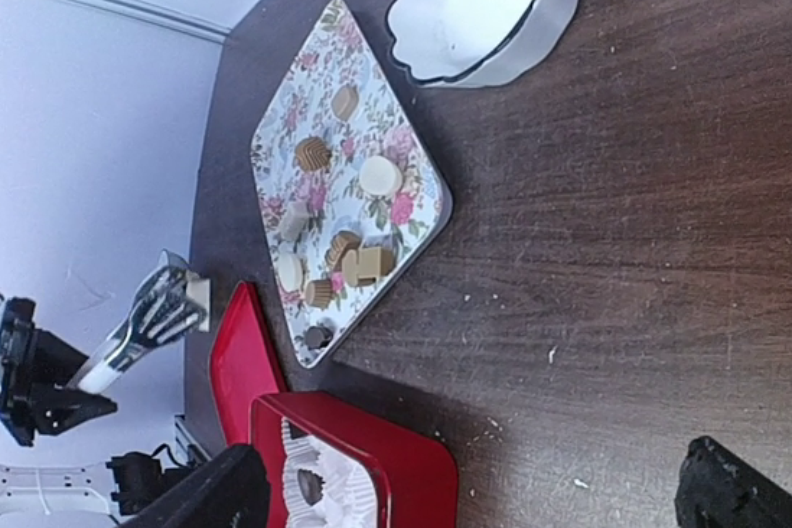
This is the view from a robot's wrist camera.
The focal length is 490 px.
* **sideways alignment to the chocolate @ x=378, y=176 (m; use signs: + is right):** -0.062
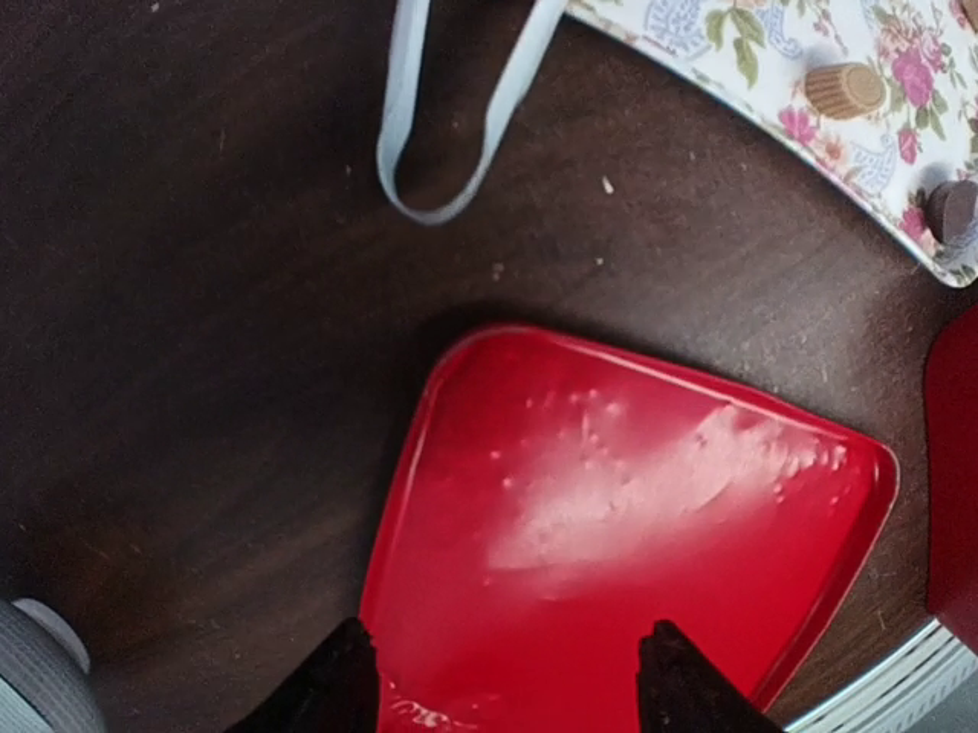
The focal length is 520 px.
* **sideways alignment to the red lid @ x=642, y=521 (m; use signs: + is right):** +0.045
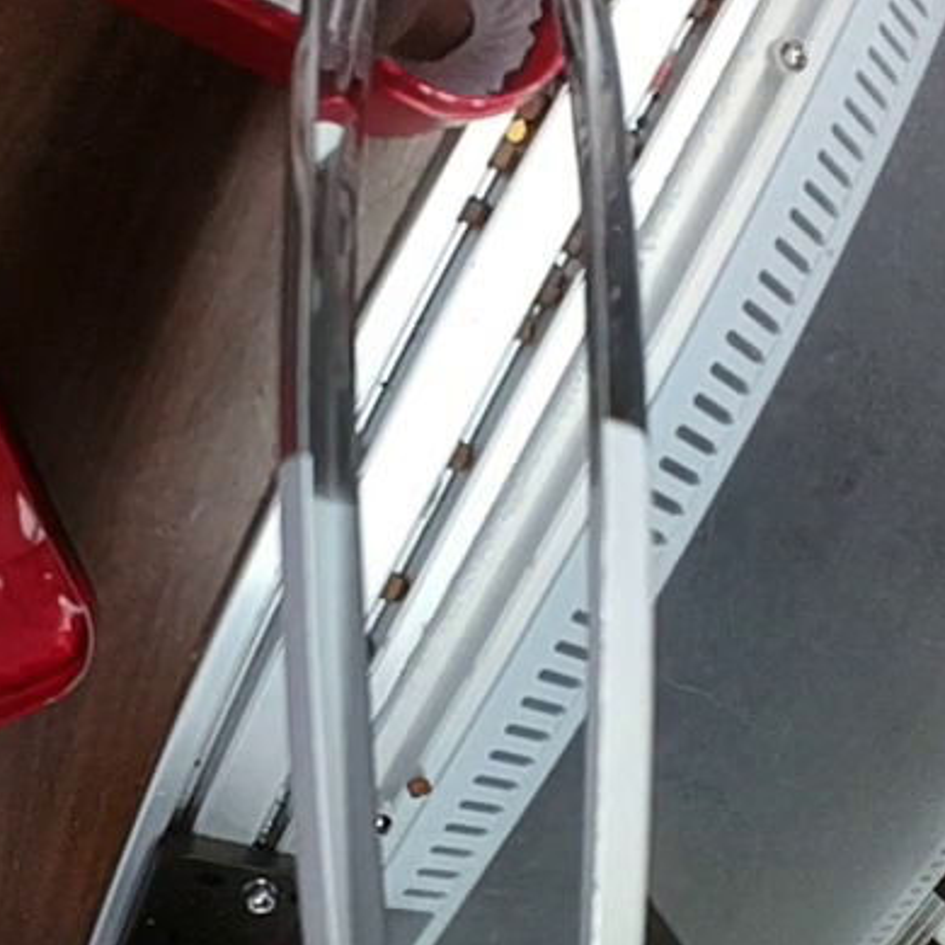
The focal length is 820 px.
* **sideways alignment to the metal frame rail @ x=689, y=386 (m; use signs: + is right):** +0.064
